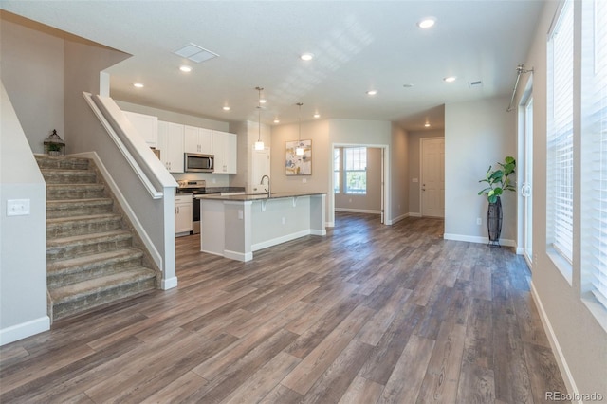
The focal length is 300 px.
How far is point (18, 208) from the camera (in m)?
2.289
